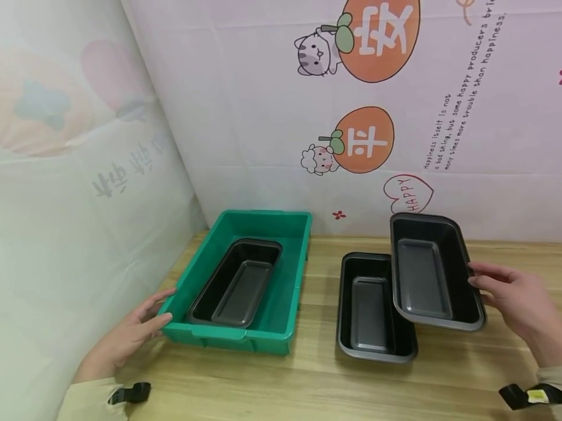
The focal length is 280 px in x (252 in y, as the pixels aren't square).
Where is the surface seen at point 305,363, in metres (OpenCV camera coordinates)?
(0.043, 0.298, 0.487)

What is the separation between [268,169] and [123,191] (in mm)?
303

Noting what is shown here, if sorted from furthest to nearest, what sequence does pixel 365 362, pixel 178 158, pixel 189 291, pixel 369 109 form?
pixel 178 158 → pixel 189 291 → pixel 369 109 → pixel 365 362

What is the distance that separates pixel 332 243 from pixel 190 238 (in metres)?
0.399

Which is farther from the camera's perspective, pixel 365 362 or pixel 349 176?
pixel 349 176

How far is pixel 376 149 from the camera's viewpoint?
58.3 centimetres

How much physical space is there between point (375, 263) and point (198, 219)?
0.506 metres

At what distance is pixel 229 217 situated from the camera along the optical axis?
2.438 feet

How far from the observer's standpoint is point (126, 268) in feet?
1.919

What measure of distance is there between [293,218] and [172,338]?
0.380 meters

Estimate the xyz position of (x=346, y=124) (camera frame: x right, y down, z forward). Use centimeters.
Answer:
(13.3, -19.3, 55.4)

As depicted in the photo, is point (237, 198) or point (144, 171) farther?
point (237, 198)

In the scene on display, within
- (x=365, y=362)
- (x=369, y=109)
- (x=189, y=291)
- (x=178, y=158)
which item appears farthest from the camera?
(x=178, y=158)

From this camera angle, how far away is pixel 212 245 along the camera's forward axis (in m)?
0.684

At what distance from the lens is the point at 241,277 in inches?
26.24

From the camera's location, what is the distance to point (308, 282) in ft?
2.106

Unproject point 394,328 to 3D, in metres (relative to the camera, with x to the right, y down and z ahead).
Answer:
(0.216, 0.251, 0.521)

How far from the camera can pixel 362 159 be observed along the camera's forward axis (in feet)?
1.982

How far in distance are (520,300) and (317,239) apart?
1.569ft

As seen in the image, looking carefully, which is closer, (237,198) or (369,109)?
(369,109)

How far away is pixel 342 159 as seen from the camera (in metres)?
0.610

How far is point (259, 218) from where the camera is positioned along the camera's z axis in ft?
2.402

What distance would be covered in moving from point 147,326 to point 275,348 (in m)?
0.216
